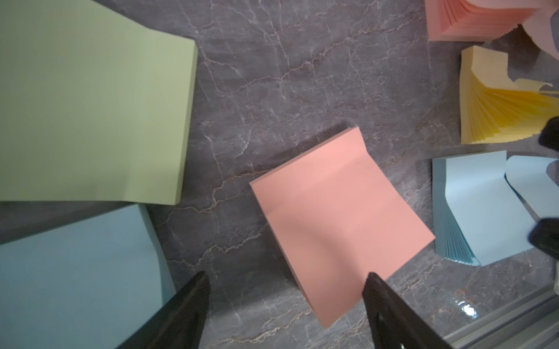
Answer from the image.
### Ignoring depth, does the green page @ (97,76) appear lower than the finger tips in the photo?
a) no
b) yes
a) no

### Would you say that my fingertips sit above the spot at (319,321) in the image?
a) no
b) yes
b) yes

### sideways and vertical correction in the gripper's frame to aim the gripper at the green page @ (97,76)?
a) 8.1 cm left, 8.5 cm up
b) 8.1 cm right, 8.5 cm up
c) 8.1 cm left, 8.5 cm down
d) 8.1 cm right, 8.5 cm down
a) 8.1 cm left, 8.5 cm up

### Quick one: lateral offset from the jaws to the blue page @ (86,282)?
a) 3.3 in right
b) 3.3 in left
b) 3.3 in left

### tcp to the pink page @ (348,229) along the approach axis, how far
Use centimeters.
1.8 cm

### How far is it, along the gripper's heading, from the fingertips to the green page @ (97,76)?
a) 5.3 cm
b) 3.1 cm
b) 3.1 cm

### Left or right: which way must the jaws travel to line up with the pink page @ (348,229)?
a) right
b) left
a) right

